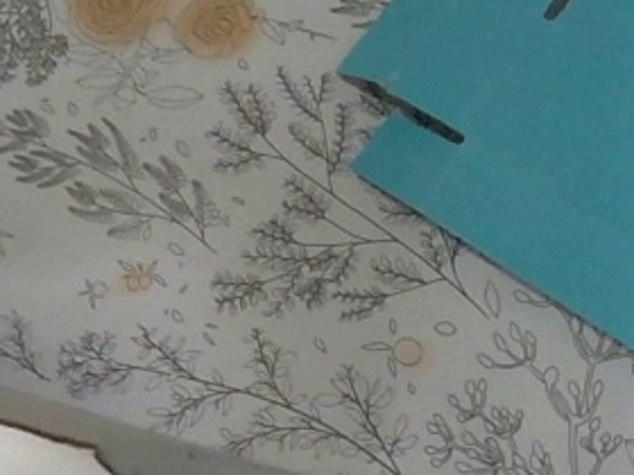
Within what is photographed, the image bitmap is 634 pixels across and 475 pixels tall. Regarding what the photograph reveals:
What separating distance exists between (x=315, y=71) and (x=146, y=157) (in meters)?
0.067

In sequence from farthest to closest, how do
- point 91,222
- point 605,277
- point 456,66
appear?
point 91,222, point 456,66, point 605,277

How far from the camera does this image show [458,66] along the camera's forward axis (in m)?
0.286

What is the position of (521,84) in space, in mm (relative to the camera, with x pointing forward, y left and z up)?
(281, -61, 46)

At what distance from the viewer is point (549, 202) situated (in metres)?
0.271

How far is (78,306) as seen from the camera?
30.4 centimetres

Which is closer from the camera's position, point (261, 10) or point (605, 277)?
point (605, 277)

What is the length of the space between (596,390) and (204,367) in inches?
4.83

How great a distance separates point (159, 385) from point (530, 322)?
0.398 ft

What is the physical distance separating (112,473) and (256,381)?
16.5 centimetres

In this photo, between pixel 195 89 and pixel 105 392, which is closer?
pixel 105 392

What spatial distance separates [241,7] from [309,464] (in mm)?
165

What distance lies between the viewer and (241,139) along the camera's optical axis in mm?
313

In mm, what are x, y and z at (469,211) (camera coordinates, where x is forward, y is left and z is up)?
(275, -46, 7)

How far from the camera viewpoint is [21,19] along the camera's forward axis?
343mm

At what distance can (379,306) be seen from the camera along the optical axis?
0.288 metres

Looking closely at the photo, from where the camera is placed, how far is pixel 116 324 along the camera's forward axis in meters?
0.300

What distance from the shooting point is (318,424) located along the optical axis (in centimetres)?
27.9

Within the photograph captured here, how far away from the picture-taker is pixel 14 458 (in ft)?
0.414

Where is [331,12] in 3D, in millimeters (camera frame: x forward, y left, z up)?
(321, -4, 78)

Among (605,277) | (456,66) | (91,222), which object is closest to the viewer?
(605,277)

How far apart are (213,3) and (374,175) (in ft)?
0.306

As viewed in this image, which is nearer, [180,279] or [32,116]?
[180,279]
